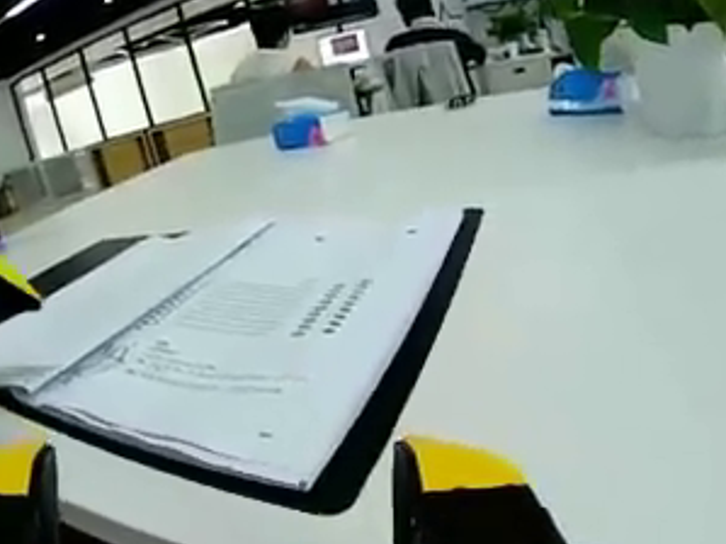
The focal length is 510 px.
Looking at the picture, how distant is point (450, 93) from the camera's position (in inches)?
90.06

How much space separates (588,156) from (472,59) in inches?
83.23

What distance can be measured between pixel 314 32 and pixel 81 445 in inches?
140.25

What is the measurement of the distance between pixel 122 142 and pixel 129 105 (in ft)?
1.387

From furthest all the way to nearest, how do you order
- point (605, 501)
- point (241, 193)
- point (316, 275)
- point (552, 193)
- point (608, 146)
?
1. point (241, 193)
2. point (608, 146)
3. point (552, 193)
4. point (316, 275)
5. point (605, 501)

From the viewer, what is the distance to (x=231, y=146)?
4.430ft

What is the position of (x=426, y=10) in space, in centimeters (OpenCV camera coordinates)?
(40.2, -134.7, 245.1)

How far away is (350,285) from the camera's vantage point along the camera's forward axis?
32.2 cm

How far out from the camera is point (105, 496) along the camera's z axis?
182 millimetres

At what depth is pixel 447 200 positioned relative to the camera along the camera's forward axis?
47.5cm

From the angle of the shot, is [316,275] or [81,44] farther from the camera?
[81,44]

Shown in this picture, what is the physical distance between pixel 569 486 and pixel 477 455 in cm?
8.1

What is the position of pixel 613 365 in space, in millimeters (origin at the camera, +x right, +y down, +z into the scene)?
(115, 43, 208)

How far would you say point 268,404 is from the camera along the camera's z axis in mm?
221

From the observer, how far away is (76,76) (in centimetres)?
469.9

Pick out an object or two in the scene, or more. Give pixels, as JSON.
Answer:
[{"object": "white table", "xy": [707, 309]}, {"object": "white pot", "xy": [688, 86]}]

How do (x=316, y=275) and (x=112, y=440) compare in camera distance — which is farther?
(x=316, y=275)

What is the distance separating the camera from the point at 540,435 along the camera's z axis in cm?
18.3
